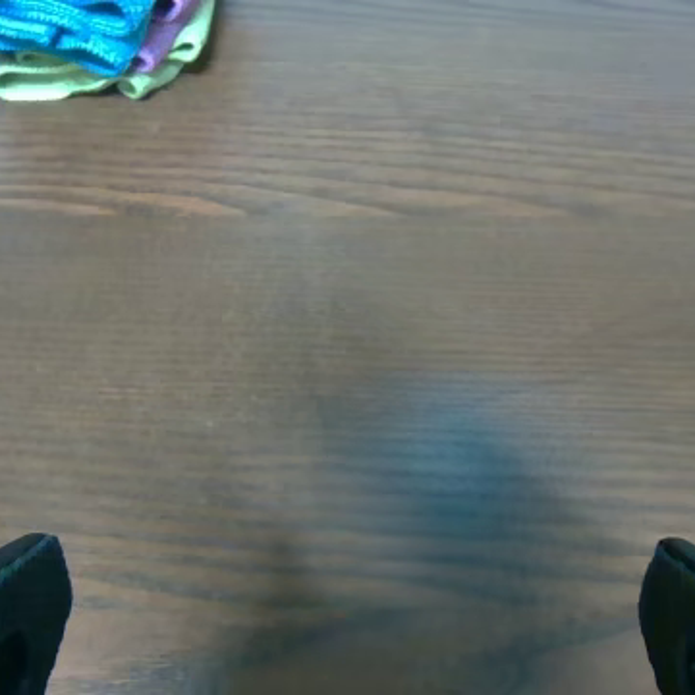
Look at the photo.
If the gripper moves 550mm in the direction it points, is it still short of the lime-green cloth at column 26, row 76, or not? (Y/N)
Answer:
N
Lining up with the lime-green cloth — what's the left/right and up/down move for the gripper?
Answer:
179mm to the left and 56mm up
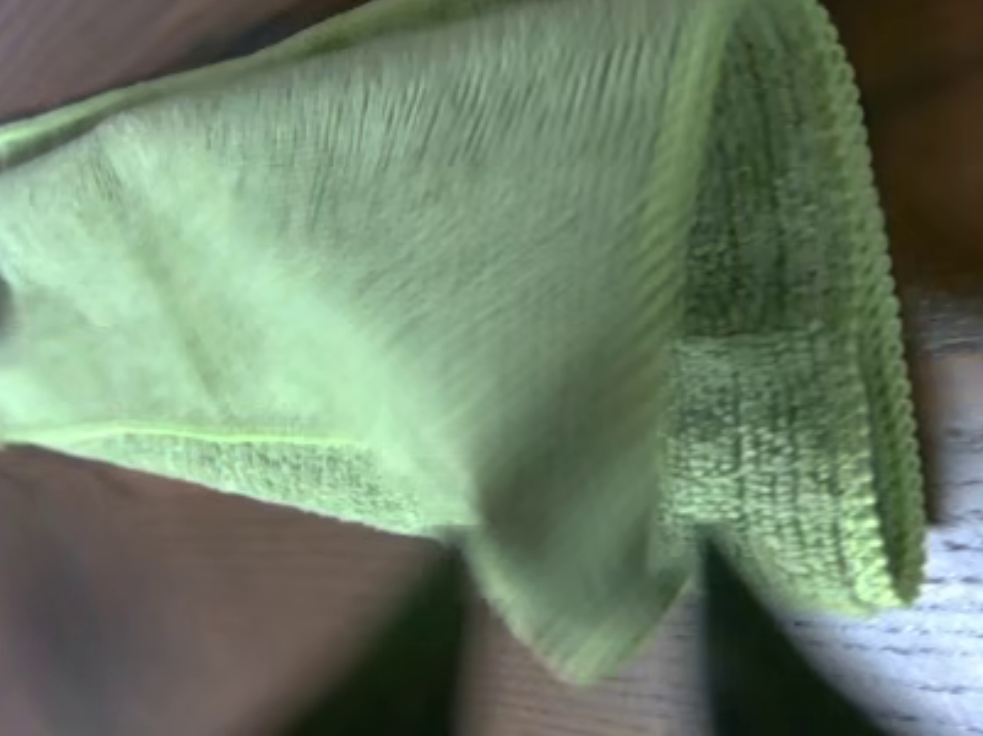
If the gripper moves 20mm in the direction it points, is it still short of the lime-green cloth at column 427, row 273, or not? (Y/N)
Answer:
Y
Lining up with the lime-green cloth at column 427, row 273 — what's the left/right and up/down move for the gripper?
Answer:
24mm to the left and 20mm up
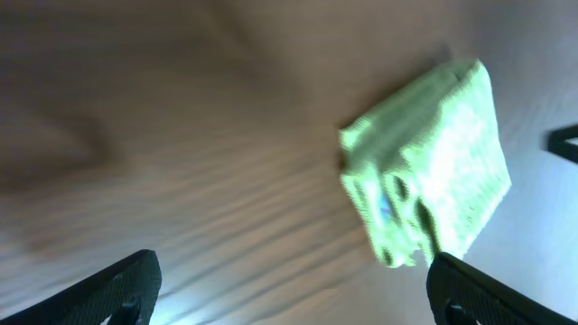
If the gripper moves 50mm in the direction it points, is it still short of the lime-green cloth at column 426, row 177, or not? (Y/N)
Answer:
Y
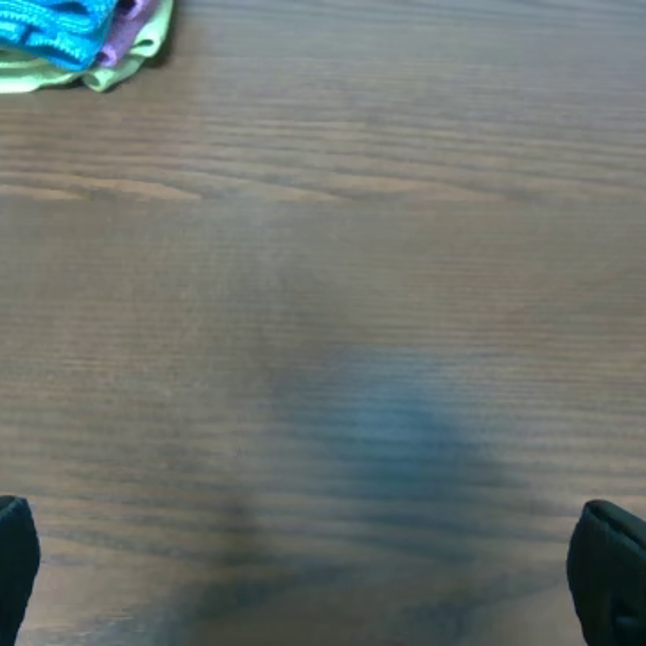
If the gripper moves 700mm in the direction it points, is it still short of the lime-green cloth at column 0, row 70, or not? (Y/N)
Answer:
N
